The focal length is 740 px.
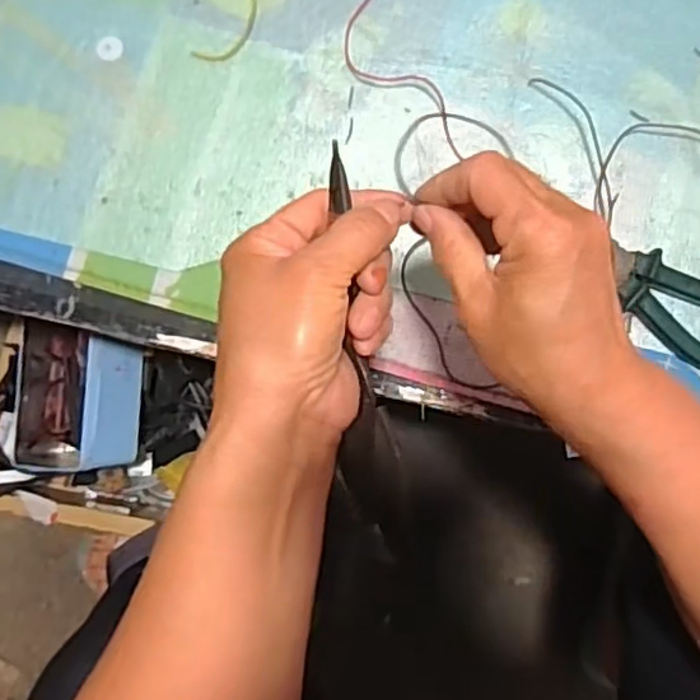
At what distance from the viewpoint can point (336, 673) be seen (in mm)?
791

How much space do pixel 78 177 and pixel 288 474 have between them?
34.0cm

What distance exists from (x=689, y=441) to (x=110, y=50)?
1.575ft

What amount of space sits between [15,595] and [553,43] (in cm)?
74.7

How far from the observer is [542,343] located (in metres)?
0.290

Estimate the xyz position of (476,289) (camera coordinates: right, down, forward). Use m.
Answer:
(0.056, -0.027, 0.311)

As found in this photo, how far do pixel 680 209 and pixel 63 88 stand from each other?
46.1 cm

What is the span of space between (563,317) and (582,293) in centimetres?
1.3

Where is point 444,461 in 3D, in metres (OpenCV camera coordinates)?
(0.109, 0.115, 0.810)

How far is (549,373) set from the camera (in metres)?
0.295

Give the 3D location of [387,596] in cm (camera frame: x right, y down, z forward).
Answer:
(4.8, 24.8, 80.7)

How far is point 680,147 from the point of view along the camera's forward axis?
498 mm

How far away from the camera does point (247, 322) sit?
0.304 m

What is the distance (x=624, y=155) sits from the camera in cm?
50.0

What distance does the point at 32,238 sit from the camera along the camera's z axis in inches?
21.87

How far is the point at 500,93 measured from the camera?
516mm

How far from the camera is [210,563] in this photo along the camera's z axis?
1.000ft
